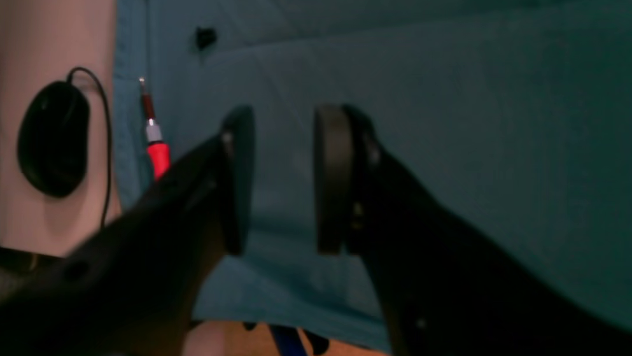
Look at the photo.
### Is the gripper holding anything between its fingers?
No, there is nothing between the gripper's fingers.

### Distance of the red screwdriver near <156, 145> relative to the surface at <393, 88>? Answer in a sentence.
In the real scene, the surface at <393, 88> and the red screwdriver near <156, 145> are separated by 17.7 cm, point to point.

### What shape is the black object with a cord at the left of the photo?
Rounded oval

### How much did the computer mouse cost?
Can't tell from the photo

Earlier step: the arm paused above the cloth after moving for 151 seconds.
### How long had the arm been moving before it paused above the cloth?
151 seconds

